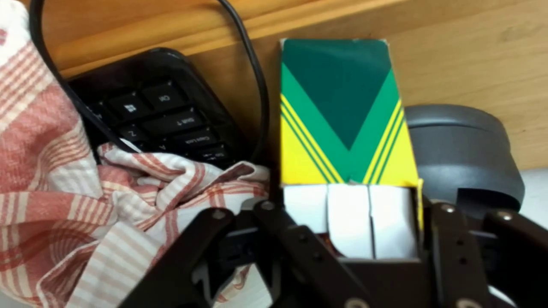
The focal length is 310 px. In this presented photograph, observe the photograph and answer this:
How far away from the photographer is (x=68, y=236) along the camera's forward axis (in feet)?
0.557

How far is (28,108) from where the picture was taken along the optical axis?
0.150 m

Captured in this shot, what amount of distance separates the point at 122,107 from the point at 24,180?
0.061 metres

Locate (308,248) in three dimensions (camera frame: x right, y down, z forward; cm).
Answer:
(0.9, 2.7, 9.2)

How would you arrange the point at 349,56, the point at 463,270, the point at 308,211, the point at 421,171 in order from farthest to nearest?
1. the point at 421,171
2. the point at 349,56
3. the point at 308,211
4. the point at 463,270

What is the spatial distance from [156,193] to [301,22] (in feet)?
0.474

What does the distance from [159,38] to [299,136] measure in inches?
4.10

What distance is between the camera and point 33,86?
15.2 centimetres

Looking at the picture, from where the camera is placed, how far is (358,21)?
0.159 meters

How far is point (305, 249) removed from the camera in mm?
91

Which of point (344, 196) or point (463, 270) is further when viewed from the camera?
point (344, 196)

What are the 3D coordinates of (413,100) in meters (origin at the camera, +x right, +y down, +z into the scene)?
(0.093, -0.037, 0.213)

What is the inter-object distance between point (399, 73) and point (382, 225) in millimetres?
110

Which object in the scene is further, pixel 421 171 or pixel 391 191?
pixel 421 171

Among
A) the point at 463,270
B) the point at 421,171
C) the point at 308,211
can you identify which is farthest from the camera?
the point at 421,171

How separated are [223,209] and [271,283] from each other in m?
0.032

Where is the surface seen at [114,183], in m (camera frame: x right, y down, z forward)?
(-0.102, 0.018, 0.197)

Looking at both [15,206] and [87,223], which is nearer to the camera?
[15,206]

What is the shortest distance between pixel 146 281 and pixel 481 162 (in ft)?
0.682

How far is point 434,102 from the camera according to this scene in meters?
0.215

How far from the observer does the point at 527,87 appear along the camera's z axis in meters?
0.204

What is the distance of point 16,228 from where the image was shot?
0.454 ft

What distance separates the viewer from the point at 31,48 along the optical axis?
0.152 m
